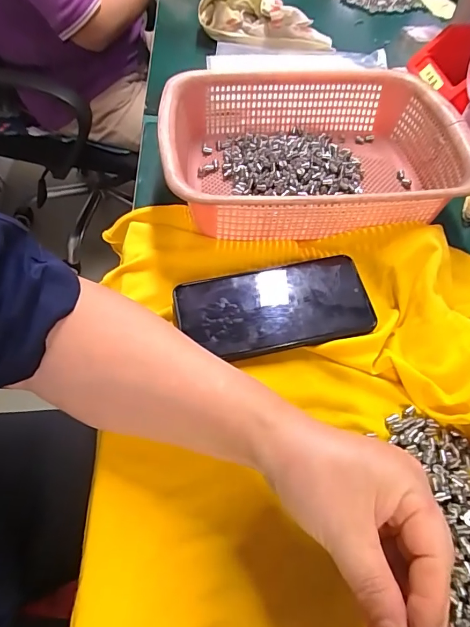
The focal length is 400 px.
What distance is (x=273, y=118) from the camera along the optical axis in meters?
0.488

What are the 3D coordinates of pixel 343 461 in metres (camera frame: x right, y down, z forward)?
(0.055, 0.075, 0.202)

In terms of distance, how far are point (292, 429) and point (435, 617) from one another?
0.099 m

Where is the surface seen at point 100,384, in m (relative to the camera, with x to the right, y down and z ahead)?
(-0.084, 0.045, 0.254)

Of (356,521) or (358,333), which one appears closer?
(356,521)

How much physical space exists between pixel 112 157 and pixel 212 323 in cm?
85.5

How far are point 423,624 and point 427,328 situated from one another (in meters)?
0.208

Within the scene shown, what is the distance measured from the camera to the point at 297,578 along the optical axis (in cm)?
24.6

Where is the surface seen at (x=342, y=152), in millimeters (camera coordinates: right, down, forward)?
(121, -182, 458)

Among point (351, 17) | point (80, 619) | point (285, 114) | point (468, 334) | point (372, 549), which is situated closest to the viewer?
point (372, 549)

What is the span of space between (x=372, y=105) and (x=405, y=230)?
213 mm

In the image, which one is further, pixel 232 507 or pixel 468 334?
pixel 468 334

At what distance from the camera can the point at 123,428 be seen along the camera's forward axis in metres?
0.268

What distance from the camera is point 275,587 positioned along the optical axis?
24.3 cm

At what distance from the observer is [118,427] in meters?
0.269

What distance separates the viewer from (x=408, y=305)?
0.346 metres

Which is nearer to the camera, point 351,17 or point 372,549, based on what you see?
point 372,549

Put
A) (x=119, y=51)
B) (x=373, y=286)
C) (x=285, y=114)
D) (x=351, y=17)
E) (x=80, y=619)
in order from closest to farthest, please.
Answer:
1. (x=80, y=619)
2. (x=373, y=286)
3. (x=285, y=114)
4. (x=351, y=17)
5. (x=119, y=51)

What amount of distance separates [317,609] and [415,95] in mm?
491

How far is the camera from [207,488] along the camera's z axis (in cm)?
27.3

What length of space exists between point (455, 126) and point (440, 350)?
0.774 ft

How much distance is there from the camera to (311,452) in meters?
0.205

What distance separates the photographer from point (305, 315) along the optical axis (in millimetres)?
338
